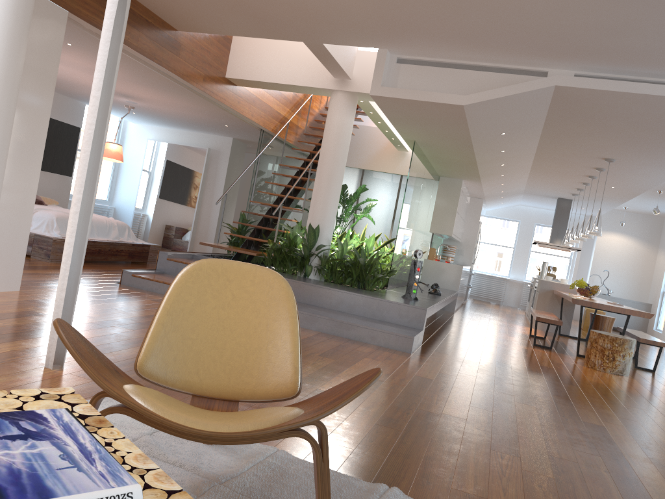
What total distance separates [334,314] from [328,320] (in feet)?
0.97

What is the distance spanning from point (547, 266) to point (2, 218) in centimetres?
979

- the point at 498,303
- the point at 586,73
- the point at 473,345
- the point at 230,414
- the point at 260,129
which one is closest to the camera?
the point at 230,414

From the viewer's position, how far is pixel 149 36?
5.59m

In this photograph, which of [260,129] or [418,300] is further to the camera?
[260,129]

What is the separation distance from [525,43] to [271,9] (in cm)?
213

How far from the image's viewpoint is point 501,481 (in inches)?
96.8

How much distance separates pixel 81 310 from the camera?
4326 mm

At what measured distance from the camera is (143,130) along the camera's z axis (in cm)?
1115

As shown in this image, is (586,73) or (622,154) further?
(622,154)

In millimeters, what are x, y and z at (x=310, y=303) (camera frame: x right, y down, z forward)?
(-235, 561, 6035)

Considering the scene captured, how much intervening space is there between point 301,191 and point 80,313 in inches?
187

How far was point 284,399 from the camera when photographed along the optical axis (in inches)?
77.3

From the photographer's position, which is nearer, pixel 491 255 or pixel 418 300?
pixel 418 300

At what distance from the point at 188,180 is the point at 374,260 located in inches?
215

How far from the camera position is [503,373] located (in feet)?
16.4

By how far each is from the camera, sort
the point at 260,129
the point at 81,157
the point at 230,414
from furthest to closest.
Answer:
the point at 260,129 → the point at 81,157 → the point at 230,414

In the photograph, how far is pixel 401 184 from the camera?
10.8 meters

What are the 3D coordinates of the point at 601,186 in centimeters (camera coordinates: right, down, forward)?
(442, -104, 947)

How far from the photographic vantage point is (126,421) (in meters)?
2.34

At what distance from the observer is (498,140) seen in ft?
22.1

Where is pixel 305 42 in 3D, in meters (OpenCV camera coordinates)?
(-0.26, -2.02, 5.62)

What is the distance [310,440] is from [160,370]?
59 centimetres
